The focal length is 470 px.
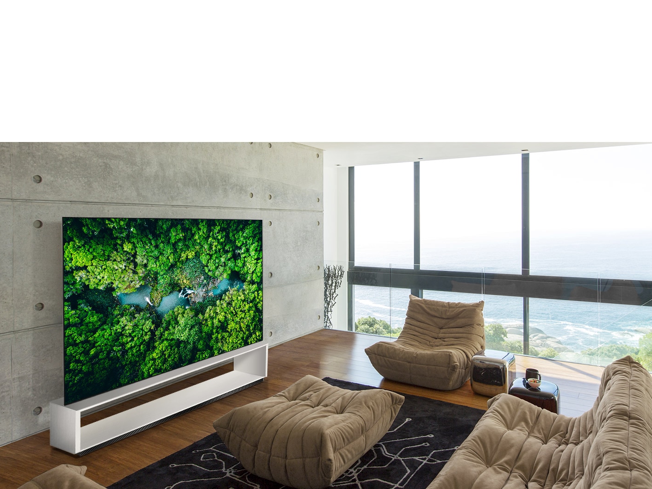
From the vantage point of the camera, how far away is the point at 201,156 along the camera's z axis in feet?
15.0

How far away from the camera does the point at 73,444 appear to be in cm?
301

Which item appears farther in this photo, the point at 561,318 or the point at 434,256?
the point at 434,256

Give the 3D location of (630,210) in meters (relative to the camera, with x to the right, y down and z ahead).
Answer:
(4.25, -0.47, 6.62)

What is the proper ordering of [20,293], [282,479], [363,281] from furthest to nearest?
1. [363,281]
2. [20,293]
3. [282,479]

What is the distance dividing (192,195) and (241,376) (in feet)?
5.98

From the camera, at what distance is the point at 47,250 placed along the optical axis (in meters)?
3.30

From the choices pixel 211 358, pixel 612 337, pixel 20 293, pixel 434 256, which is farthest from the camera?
pixel 434 256

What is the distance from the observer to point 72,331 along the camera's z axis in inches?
123

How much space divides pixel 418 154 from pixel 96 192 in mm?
4601

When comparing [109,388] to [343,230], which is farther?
[343,230]

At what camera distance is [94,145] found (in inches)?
147

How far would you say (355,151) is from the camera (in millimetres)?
6228

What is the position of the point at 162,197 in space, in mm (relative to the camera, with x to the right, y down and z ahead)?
(-1476, -427, 4193)

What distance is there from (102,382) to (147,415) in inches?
18.7

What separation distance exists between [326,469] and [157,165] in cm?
290

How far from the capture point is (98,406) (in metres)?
3.69

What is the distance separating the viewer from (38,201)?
3235mm

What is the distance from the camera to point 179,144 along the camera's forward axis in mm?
4425

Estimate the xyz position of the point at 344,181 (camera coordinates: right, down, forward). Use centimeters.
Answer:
(35, -118, 870)

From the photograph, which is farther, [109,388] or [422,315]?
[422,315]

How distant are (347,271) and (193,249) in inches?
117

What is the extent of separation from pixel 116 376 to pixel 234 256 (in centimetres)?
152
